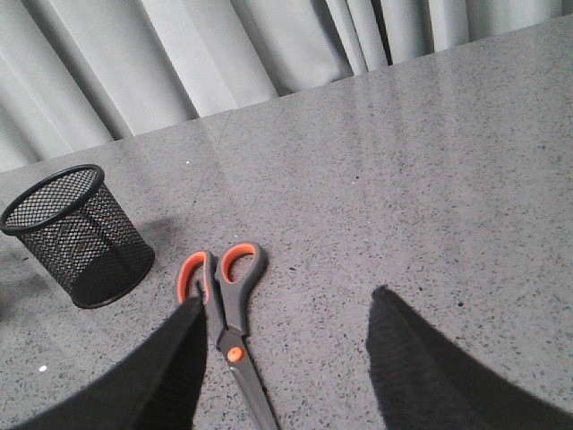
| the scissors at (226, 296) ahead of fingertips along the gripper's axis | 19 centimeters |
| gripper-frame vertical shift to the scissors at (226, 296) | 11 centimeters down |
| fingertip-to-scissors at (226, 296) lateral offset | 5 centimeters to the left |
